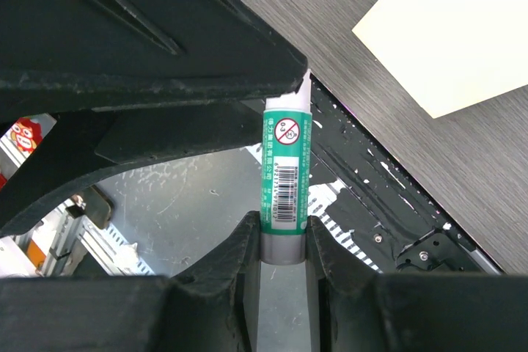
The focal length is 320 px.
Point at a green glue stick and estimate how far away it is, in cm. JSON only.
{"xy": [287, 126], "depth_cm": 11.7}
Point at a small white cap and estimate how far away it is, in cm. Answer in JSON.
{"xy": [293, 102], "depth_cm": 11.8}
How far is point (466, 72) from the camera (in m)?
0.299
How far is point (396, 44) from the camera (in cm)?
31.8
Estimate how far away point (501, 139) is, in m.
0.307
